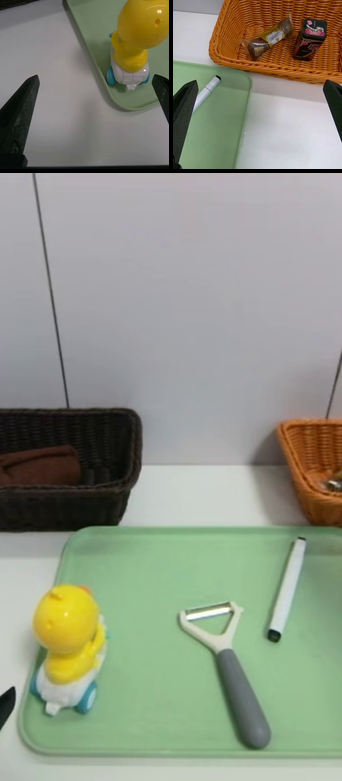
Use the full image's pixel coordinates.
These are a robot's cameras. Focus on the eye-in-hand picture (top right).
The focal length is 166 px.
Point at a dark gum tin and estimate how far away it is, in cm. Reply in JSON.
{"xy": [310, 37], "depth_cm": 29.6}
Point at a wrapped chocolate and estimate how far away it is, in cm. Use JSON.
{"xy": [268, 37], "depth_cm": 34.9}
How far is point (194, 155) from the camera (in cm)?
31.0
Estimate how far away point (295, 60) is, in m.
0.371
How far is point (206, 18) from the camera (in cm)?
44.5
